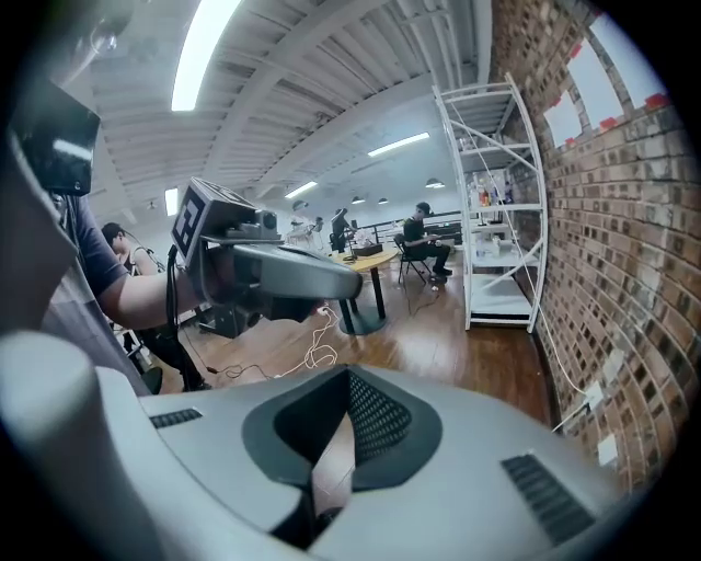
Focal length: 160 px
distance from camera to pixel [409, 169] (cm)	381.4
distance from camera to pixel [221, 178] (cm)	277.4
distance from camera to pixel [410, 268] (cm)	298.5
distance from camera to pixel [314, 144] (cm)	253.4
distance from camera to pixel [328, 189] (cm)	479.6
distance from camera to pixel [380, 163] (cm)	396.6
